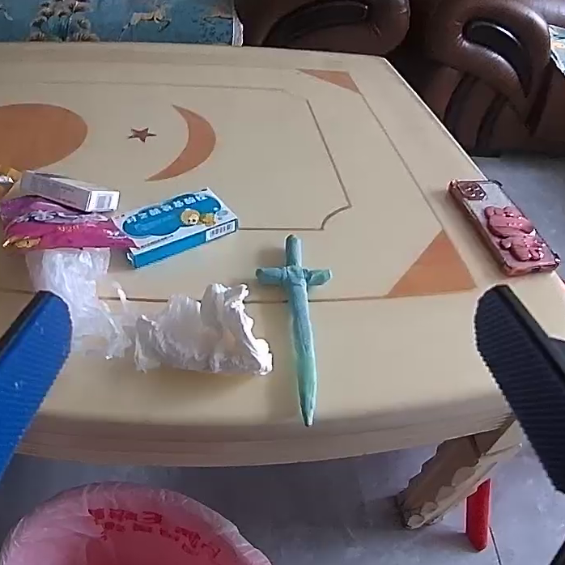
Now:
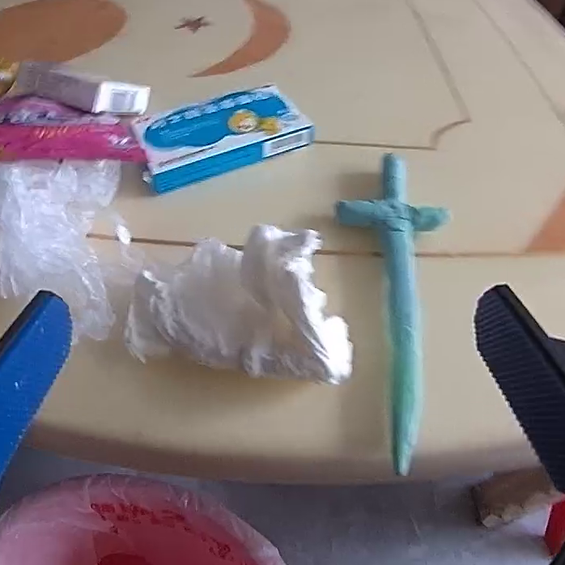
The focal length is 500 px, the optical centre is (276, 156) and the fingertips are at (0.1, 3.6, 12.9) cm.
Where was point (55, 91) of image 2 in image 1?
[55, 195]
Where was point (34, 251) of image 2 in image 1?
[77, 306]
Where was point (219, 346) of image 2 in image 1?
[194, 356]
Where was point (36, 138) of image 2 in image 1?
[60, 232]
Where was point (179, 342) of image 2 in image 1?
[169, 356]
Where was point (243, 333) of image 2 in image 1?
[207, 347]
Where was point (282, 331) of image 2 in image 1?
[230, 344]
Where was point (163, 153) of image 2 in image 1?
[139, 240]
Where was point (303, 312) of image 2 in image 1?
[242, 330]
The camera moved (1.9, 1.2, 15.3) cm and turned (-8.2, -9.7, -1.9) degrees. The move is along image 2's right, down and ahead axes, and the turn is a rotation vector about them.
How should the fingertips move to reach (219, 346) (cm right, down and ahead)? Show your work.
Match in image 1: (194, 356)
Lens distortion: too large to triangulate
Depth ≈ 19.7 cm
Right of the camera ≈ -2.4 cm
Down from the camera ≈ 7.9 cm
Offset = (right, down, depth) - fingertips = (-2.4, 7.9, 19.7) - (0.1, 3.6, 12.9) = (-2.5, 4.3, 6.8) cm
Between the fingers? no
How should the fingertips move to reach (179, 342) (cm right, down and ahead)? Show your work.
Match in image 1: (169, 356)
Lens distortion: too large to triangulate
Depth ≈ 20.0 cm
Right of the camera ≈ -4.2 cm
Down from the camera ≈ 8.0 cm
Offset = (right, down, depth) - fingertips = (-4.2, 8.0, 20.0) - (0.1, 3.6, 12.9) = (-4.3, 4.4, 7.1) cm
Between the fingers? no
